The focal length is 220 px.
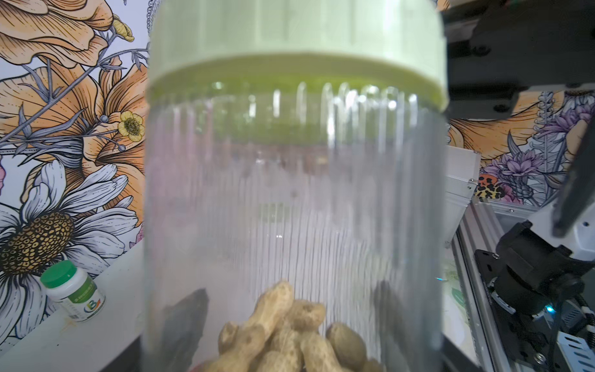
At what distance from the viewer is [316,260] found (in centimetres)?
7.7

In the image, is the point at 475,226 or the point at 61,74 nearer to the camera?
the point at 61,74

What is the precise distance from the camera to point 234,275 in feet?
0.27

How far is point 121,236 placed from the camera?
0.51m

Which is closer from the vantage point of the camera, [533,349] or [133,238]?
[533,349]

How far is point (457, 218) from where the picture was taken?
461mm

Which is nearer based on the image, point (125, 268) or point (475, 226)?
point (125, 268)

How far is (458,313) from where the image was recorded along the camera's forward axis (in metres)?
0.40

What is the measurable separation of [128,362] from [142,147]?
1.879 ft

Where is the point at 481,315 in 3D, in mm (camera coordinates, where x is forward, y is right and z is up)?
(392, 318, -209)

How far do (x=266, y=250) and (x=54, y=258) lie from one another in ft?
1.83

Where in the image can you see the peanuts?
(285, 335)

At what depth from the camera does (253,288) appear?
7.6 cm

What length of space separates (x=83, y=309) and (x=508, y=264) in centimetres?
70.5

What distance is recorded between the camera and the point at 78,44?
0.38 metres

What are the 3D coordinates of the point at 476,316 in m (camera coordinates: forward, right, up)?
(0.392, 0.310, -0.211)

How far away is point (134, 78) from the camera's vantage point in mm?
470

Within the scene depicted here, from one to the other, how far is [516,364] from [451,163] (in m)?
0.32
